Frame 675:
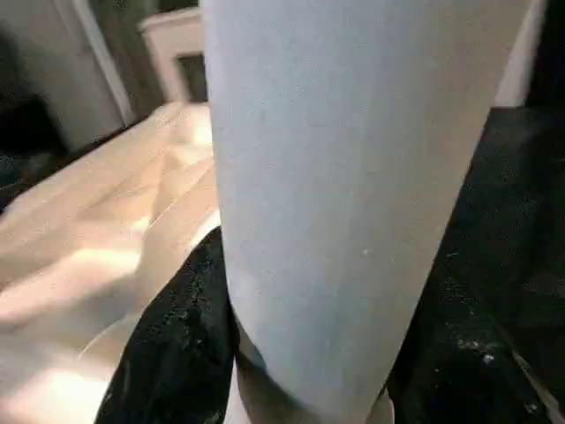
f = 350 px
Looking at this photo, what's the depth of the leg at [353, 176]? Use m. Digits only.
0.05

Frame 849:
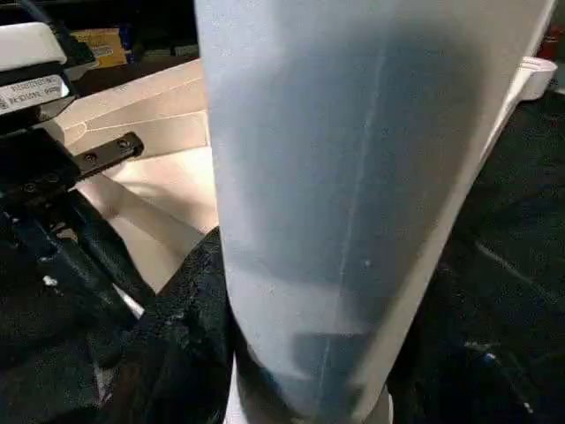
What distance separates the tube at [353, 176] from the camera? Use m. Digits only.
0.05

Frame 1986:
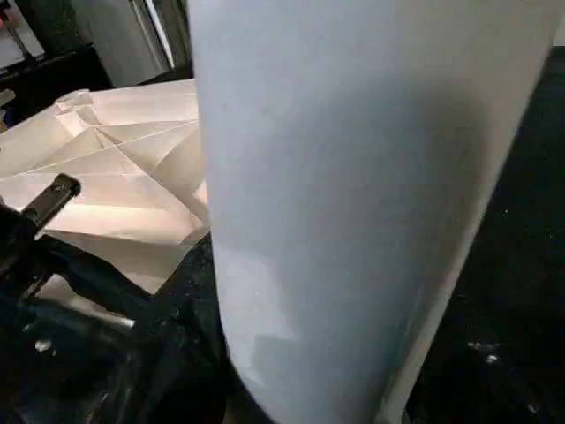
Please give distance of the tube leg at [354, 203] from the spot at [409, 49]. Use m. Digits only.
0.02

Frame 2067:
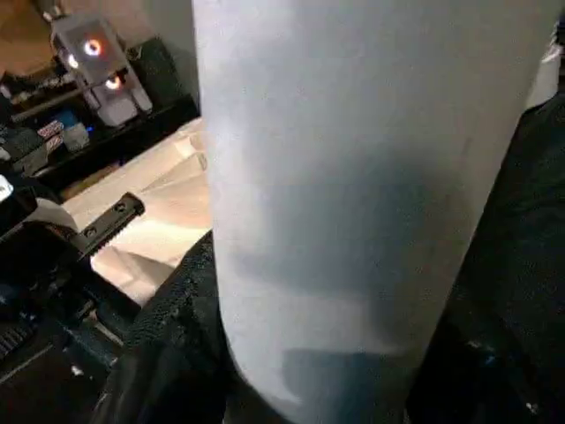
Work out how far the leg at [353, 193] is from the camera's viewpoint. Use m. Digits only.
0.05

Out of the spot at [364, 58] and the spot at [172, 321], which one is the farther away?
spot at [172, 321]

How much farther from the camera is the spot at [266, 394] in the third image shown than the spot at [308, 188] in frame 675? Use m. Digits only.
0.02

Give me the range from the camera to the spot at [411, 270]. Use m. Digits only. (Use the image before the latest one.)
0.06

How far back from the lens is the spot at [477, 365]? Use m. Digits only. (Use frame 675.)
0.06

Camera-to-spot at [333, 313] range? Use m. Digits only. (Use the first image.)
0.06

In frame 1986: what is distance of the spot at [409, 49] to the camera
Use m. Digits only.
0.04

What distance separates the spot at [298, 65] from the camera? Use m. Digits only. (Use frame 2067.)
0.04

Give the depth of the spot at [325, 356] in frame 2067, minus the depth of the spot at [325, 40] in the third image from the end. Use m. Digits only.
0.02

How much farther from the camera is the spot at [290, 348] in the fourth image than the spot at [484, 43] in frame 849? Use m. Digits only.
0.02

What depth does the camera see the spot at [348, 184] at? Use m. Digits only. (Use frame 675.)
0.05

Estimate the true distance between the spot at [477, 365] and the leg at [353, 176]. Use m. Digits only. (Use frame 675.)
0.04

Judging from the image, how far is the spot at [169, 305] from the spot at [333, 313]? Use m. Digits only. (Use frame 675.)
0.03

